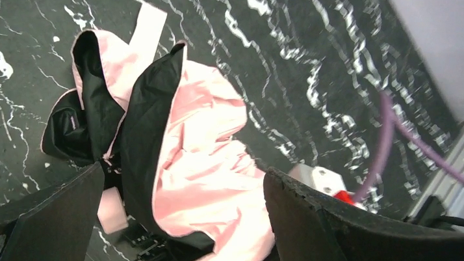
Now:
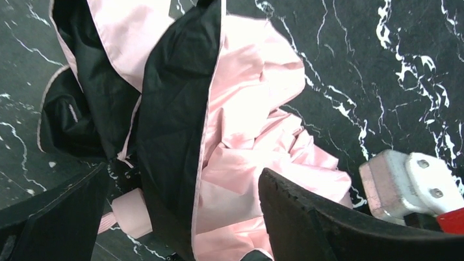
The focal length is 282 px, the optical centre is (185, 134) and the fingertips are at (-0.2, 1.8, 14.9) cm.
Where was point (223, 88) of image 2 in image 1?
[186, 111]
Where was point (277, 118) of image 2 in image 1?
[226, 141]
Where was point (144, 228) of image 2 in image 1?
[118, 219]
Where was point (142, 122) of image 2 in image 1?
[126, 128]
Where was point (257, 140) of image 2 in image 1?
[210, 155]
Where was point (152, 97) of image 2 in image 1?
[135, 108]
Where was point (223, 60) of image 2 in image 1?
[184, 88]
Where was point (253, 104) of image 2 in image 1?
[204, 121]
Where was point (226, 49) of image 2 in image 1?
[186, 80]
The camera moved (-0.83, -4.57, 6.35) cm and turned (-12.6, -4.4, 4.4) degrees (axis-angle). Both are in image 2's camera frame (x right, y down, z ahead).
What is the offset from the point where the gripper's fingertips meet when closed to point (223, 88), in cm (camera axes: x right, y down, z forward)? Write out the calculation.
In image 1: (186, 111)
Lens distortion: small
With the camera's turn undone = (186, 111) rotated by (12.6, 4.4, -4.4) degrees = (204, 45)
Shift in y = 45 − 88 = -43 px
Pixels from centre = 45 − 134 = -89 px
Depth = (focal length × move down − pixels from centre × move ahead) / shift = (282 × (-4.57) − (-89) × 6.35) / (-43) = (-1288.74 − (-565.15)) / (-43) = -723.59 / (-43) = 16.8 cm
Right of the camera = (x − centre x) × depth / focal length = (223 − 185) × 16.8 / 282 = 2.3 cm
Down from the camera = (y − centre y) × depth / focal length = (88 − 134) × 16.8 / 282 = -2.7 cm
From the fingertips = (right, down, depth) − fingertips = (2.3, -2.7, 16.8) − (-0.2, 1.8, 14.9) = (2.5, -4.5, 1.9) cm
Between the fingers? no
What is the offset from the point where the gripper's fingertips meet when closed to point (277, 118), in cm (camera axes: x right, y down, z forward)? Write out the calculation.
In image 1: (226, 141)
Lens distortion: small
With the camera's turn undone = (226, 141) rotated by (12.6, 4.4, -4.4) degrees = (248, 74)
Shift in y = 74 − 118 = -44 px
Pixels from centre = 74 − 134 = -60 px
Depth = (focal length × move down − pixels from centre × move ahead) / shift = (282 × (-4.57) − (-60) × 6.35) / (-44) = (-1288.74 − (-381)) / (-44) = -907.74 / (-44) = 20.6 cm
Right of the camera = (x − centre x) × depth / focal length = (277 − 185) × 20.6 / 282 = 6.7 cm
Down from the camera = (y − centre y) × depth / focal length = (118 − 134) × 20.6 / 282 = -1.2 cm
From the fingertips = (right, down, depth) − fingertips = (6.7, -1.2, 20.6) − (-0.2, 1.8, 14.9) = (6.9, -3.0, 5.7) cm
Between the fingers? no
